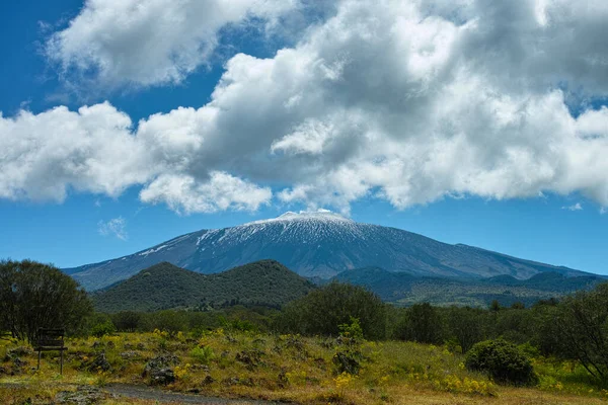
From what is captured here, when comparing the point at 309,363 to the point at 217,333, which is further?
the point at 217,333

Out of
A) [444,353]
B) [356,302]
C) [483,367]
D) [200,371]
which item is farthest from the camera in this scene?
[356,302]

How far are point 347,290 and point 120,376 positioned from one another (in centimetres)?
3889

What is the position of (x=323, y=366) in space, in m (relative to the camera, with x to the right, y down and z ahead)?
(1.30, 10.77, 28.38)

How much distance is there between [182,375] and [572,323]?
95.0ft

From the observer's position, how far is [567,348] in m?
33.5

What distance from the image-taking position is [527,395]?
24781mm

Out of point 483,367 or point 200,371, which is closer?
point 200,371

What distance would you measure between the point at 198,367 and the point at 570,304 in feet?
94.1

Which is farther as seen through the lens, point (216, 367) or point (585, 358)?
point (585, 358)

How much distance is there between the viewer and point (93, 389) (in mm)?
19094

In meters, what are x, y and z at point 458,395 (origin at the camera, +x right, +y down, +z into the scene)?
(8.61, 10.76, 24.03)

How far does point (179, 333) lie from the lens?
34.5 m

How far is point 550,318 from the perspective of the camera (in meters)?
38.3

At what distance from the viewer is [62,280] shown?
159 ft

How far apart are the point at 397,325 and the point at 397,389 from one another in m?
50.4

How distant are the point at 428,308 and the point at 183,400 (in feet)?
190

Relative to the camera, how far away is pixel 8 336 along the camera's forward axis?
41031 millimetres

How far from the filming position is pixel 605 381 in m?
31.2

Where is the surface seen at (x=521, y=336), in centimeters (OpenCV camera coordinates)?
(3727, 2302, 7394)

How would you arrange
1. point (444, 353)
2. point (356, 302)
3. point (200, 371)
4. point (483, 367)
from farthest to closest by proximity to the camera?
point (356, 302)
point (444, 353)
point (483, 367)
point (200, 371)

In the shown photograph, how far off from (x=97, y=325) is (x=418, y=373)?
61.0 meters

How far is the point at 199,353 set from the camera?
89.1 ft
